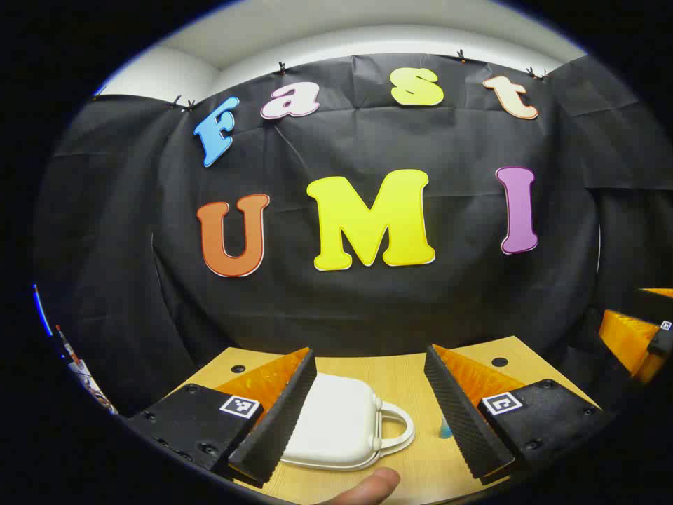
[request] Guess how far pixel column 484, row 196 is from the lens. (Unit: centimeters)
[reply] 52.1
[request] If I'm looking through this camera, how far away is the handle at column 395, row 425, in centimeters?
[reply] 33.7
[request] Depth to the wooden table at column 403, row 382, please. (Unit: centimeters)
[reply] 48.7
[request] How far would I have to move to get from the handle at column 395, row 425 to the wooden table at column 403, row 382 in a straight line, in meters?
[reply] 0.165
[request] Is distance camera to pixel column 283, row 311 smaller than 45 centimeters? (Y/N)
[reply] N.
